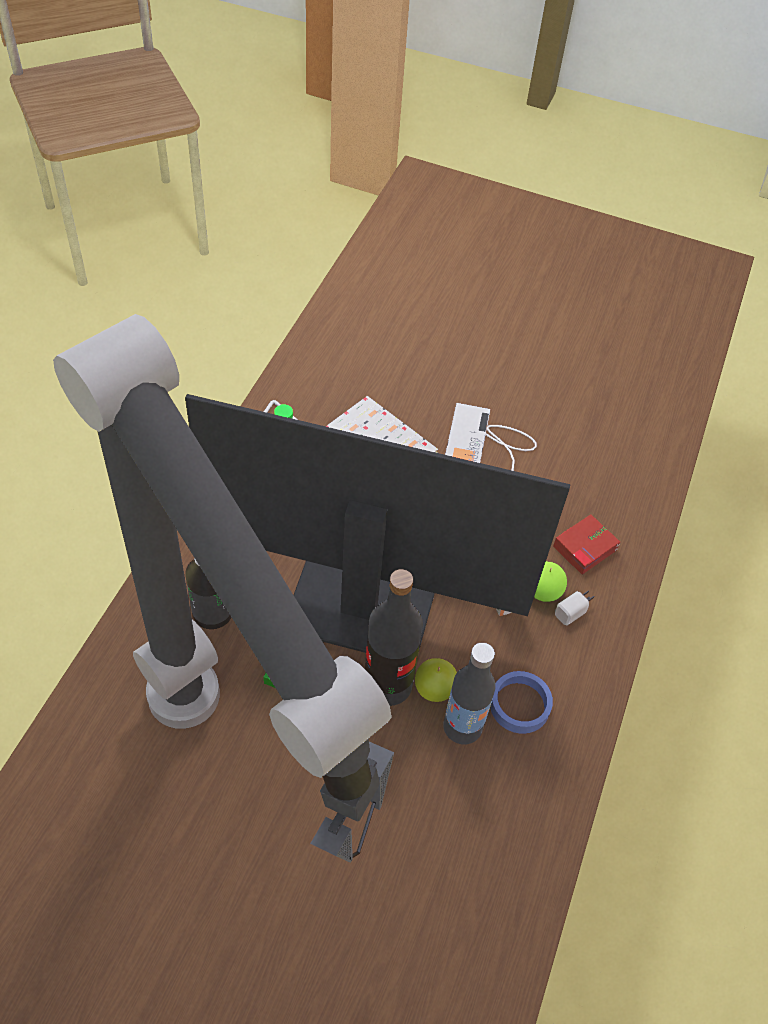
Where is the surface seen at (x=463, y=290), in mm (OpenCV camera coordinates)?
(164, -457, 2167)

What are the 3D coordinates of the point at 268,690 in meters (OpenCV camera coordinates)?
(-0.177, 0.273, 1.610)

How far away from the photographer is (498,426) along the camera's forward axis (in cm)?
195.0

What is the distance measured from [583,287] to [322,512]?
95.9cm

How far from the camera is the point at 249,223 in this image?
3.35m

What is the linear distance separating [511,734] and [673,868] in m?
0.85

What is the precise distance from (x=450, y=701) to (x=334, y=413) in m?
0.66

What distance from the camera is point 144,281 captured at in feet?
10.38

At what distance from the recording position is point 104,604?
8.202ft

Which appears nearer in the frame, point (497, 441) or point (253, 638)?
point (253, 638)

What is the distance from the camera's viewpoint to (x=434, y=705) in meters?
1.61

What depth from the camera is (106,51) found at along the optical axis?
3.88 metres

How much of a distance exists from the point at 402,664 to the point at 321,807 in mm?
236

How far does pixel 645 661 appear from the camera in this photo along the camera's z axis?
8.176 feet

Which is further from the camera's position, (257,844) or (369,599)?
(369,599)

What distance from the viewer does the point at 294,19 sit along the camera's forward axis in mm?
4079

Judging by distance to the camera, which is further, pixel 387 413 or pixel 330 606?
pixel 387 413
